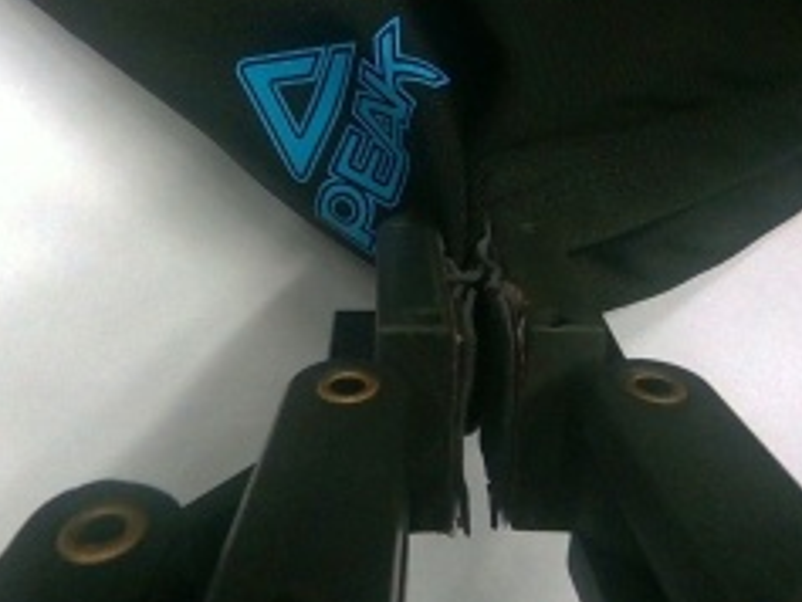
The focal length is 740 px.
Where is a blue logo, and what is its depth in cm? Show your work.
Location: (360, 177)
Endpoints: (288, 168), (437, 69)
Size in the image = √((437 − 288)² + (168 − 69)²) = 179 px
Actual size ≈ 2.7 cm
Distance from the camera = focal length × actual size ÷ size in the image = 740 × 2.7 ÷ 179 = 11.2 cm
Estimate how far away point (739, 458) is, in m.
0.063
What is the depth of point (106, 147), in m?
0.136
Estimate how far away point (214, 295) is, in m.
0.129
